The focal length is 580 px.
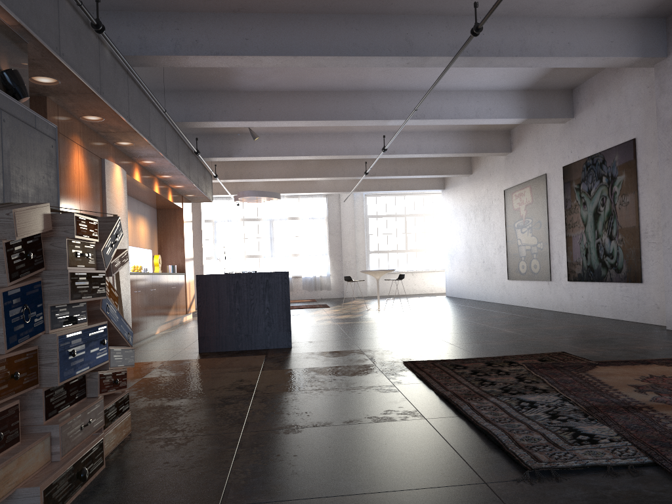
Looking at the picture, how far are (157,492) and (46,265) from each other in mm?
1127

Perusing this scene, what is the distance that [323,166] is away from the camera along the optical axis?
15520mm

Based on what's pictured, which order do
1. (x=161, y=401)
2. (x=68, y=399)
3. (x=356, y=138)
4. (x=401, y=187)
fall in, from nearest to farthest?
(x=68, y=399) < (x=161, y=401) < (x=356, y=138) < (x=401, y=187)

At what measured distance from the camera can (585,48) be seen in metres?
7.23

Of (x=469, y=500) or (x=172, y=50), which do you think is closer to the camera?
(x=469, y=500)

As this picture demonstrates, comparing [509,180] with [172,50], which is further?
[509,180]

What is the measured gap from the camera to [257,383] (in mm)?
4955

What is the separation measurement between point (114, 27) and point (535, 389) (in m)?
5.90

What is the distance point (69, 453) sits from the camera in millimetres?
2558

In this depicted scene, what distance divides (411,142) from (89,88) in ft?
27.5

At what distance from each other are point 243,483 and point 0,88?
3.13 m

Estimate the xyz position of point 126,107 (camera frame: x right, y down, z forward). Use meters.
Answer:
(-2.63, -1.76, 6.53)

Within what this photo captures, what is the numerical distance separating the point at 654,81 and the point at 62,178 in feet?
24.8

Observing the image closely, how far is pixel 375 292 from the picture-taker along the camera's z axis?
70.4 feet

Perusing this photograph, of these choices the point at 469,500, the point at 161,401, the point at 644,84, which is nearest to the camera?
the point at 469,500

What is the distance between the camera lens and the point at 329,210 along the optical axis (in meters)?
21.1

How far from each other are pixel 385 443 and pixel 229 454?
0.81m

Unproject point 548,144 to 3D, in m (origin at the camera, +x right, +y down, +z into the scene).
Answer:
(3.64, -2.33, 11.26)

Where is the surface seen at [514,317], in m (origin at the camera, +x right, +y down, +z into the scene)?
(2.72, 0.93, 10.25)

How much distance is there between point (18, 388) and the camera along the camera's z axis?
89.8 inches

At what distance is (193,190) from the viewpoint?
11.9 meters

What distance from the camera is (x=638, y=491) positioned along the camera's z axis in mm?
2302

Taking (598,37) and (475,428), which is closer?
(475,428)
